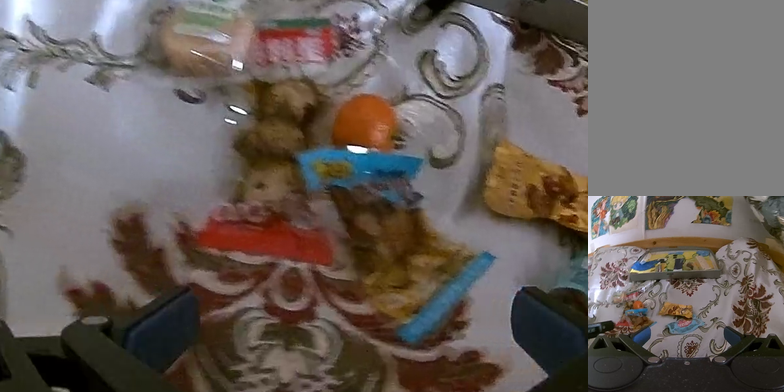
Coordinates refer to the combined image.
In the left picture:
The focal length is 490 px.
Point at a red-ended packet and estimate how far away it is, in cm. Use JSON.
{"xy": [263, 236], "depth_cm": 20.9}
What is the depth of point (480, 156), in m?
0.272
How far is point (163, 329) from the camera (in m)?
0.109
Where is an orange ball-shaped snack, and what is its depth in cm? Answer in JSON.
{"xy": [364, 122], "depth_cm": 23.4}
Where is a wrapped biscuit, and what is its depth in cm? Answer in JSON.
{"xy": [211, 38], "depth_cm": 23.2}
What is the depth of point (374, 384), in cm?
16.7
